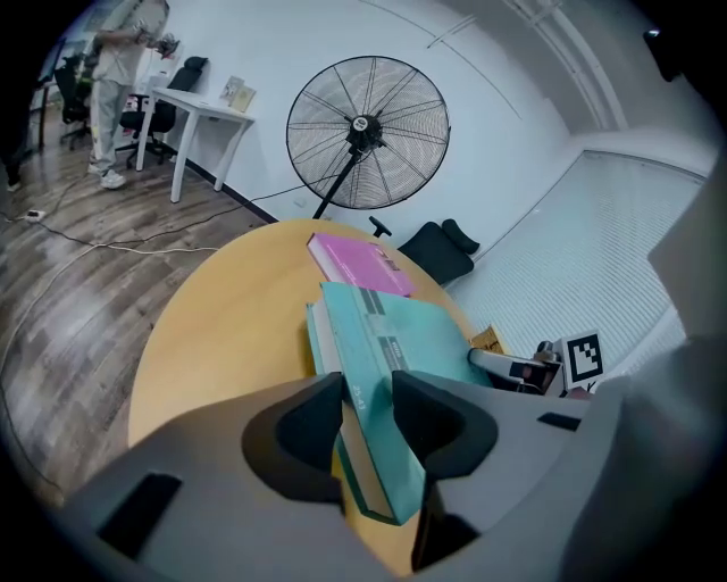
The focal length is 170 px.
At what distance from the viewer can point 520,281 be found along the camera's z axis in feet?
2.504

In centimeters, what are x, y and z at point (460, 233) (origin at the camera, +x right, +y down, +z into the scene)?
(75.8, -45.0, 120.2)

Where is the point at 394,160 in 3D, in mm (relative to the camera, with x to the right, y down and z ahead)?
(147, -617, 691)

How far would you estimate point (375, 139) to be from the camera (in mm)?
646

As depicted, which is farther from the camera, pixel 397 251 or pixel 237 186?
pixel 237 186

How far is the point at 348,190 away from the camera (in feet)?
2.665

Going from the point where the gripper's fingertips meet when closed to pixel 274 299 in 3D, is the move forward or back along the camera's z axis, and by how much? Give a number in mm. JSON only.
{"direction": "forward", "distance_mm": 73}

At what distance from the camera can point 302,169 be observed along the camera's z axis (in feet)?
2.399

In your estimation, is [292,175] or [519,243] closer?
[519,243]

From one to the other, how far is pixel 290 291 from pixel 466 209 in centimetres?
148.8

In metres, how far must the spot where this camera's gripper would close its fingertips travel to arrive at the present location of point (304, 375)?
0.083

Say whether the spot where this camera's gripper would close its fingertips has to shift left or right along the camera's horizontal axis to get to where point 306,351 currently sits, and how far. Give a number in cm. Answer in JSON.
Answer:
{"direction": "left", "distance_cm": 6.9}

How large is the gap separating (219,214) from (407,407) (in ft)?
5.562

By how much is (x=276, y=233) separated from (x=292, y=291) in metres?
0.118

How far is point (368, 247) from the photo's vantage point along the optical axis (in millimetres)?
392

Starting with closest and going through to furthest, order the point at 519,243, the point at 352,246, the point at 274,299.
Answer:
1. the point at 274,299
2. the point at 352,246
3. the point at 519,243

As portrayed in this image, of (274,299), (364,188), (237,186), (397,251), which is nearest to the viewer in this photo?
(274,299)

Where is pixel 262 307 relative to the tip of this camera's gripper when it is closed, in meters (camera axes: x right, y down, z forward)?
(-0.116, -0.036, 0.058)

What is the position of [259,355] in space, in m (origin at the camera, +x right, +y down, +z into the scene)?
(-0.095, 0.059, 0.137)

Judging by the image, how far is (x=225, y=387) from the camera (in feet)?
0.334

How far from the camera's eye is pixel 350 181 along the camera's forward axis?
794mm

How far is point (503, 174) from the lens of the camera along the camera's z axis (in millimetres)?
949

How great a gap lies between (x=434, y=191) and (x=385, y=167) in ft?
2.121

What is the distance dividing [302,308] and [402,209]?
4.324 feet

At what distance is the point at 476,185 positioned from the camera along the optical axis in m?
1.059

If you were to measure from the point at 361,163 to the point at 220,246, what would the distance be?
1.033 meters

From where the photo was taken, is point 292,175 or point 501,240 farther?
point 292,175
